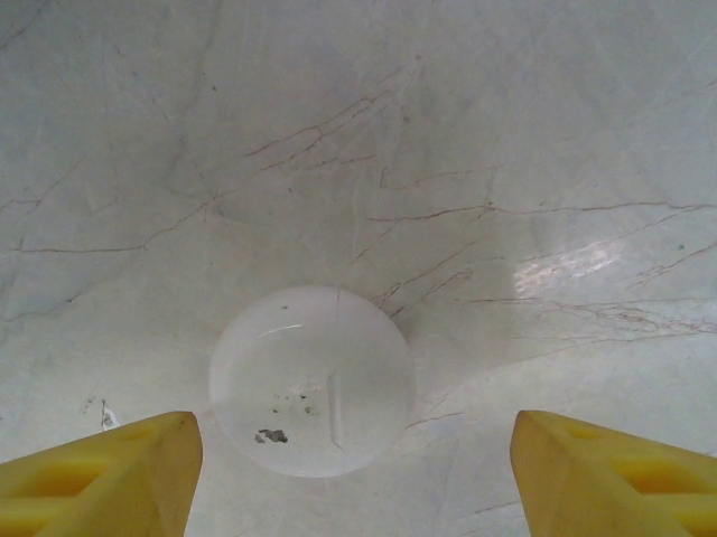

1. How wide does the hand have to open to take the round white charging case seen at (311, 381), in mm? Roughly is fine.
49 mm.
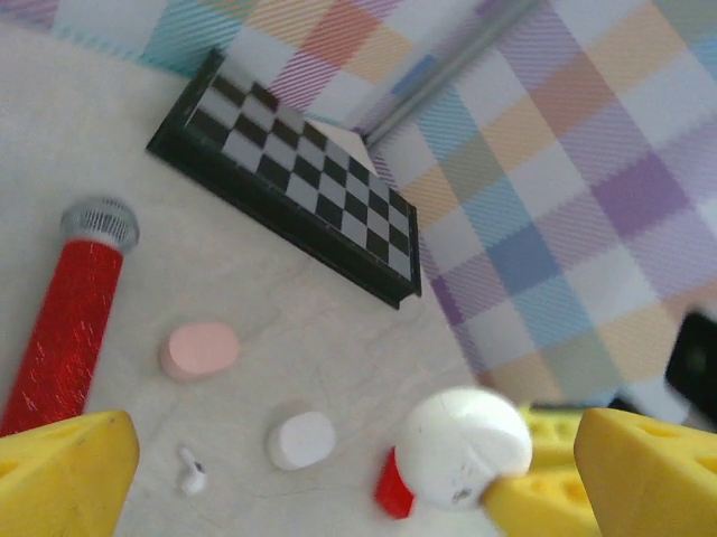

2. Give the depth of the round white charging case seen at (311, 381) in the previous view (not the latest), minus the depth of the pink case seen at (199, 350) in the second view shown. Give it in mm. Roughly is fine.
-239 mm.
